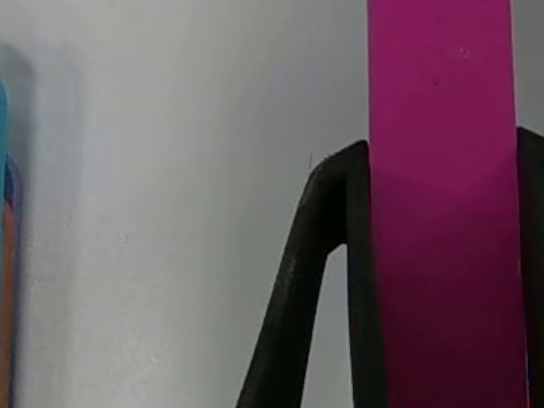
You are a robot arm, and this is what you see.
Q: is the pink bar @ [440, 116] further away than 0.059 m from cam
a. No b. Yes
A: b
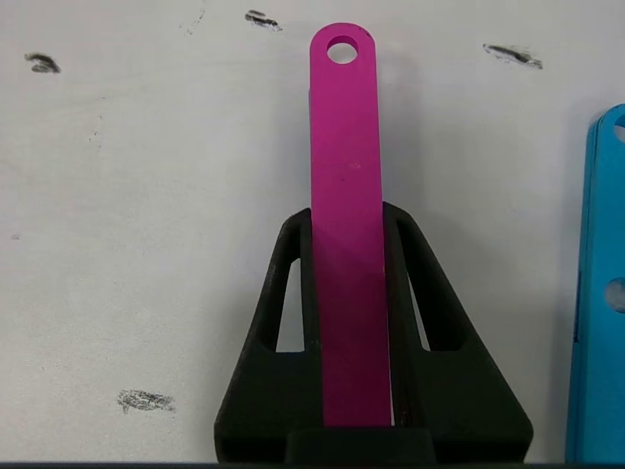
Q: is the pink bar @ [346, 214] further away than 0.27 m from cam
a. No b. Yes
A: a
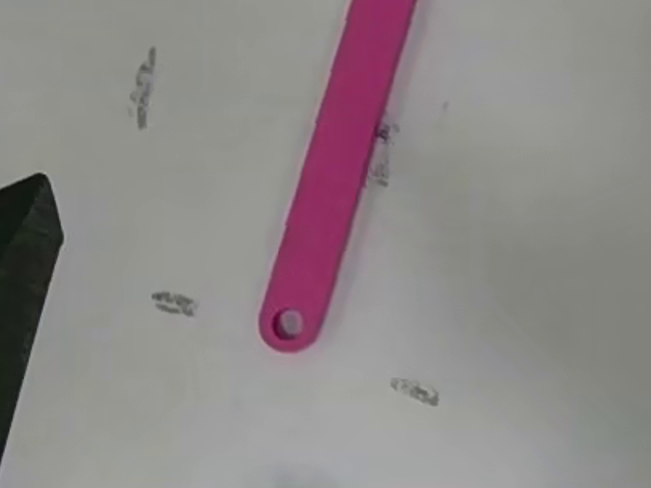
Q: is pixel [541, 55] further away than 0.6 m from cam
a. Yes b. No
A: b
